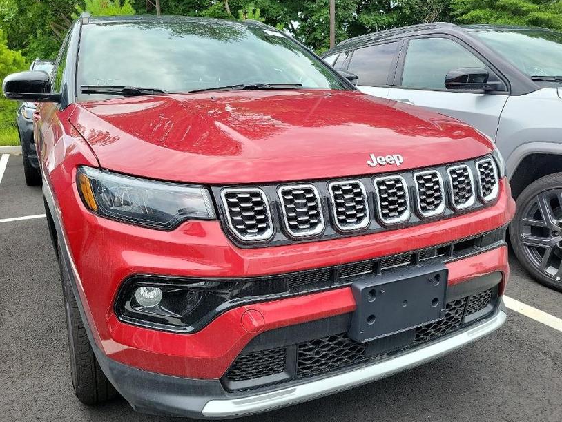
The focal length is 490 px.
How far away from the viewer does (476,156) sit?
6.43 ft

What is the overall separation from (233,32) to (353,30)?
24.8m

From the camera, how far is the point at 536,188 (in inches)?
126

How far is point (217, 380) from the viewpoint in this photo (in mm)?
1506

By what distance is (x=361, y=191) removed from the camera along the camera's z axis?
162cm

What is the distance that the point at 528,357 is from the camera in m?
2.49

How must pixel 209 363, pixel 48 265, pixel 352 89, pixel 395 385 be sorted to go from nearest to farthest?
pixel 209 363, pixel 395 385, pixel 352 89, pixel 48 265

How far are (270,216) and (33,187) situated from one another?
5745 millimetres

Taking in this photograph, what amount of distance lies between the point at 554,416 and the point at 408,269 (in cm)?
102

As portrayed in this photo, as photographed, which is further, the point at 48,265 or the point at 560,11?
the point at 560,11

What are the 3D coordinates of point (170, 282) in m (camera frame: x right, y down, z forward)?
(-0.33, 0.22, 1.47)

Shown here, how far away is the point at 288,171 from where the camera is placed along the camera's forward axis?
1529 millimetres

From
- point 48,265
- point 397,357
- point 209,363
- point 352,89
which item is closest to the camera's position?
point 209,363

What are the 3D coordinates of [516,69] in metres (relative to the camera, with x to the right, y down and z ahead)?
(1.69, -1.01, 3.50)

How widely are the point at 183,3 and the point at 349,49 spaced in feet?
72.2

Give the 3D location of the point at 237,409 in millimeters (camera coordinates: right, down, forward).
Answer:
(-132, 605, 1495)

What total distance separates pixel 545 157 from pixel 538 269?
0.74 metres

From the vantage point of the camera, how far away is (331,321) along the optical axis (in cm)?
157

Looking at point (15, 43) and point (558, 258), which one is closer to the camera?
point (558, 258)

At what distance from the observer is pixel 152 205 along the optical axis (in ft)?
4.92

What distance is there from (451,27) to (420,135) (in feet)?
9.09

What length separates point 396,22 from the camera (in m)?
25.2
